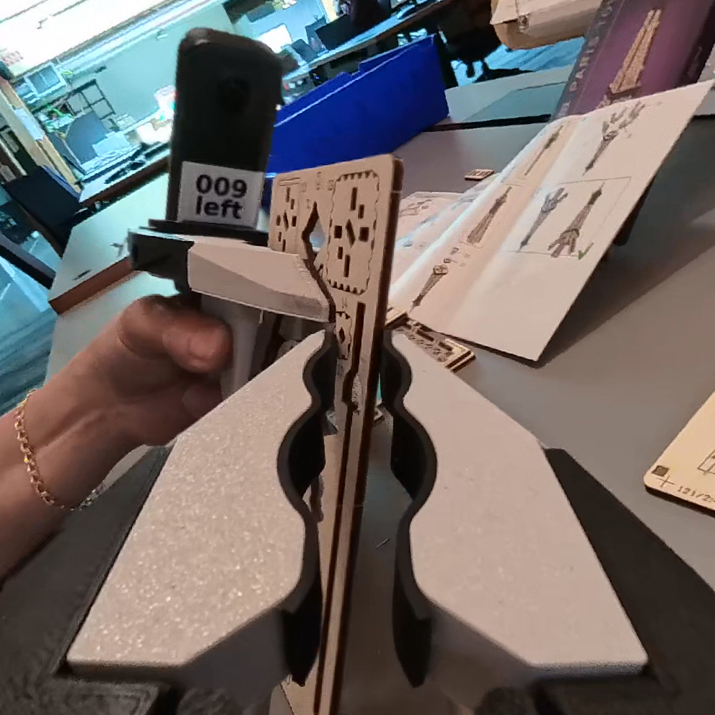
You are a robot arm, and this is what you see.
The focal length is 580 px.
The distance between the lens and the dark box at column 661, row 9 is 33.8 cm.
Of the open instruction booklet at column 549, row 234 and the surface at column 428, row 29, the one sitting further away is the surface at column 428, row 29.
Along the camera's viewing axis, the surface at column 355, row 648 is 19.4 cm out.
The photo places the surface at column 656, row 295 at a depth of 28.5 cm.
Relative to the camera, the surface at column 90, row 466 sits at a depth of 31.0 cm.
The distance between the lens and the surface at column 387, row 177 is 12.9 cm.
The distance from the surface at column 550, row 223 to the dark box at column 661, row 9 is 13.8 cm.
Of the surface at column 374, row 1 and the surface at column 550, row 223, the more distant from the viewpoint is the surface at column 374, row 1.
